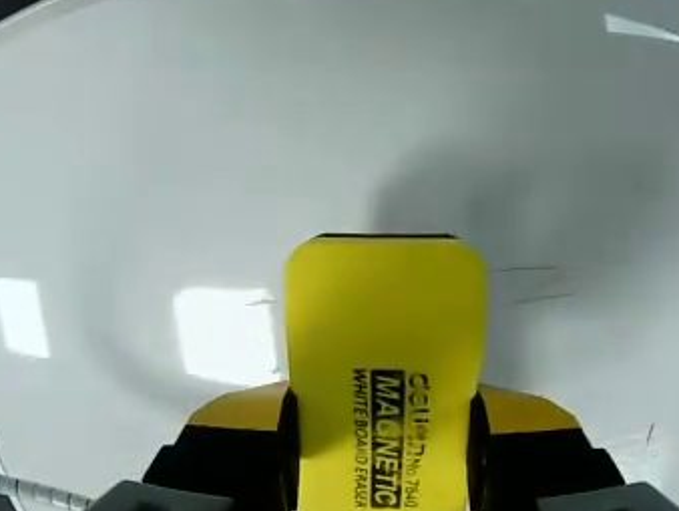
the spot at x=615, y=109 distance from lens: 0.14 m.
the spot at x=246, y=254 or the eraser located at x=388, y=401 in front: The eraser located at x=388, y=401.
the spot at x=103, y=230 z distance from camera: 0.18 m.
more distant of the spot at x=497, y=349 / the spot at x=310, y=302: The spot at x=497, y=349.
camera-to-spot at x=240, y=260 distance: 0.17 m.
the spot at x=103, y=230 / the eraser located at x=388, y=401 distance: 0.15 m.
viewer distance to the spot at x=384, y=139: 0.15 m.
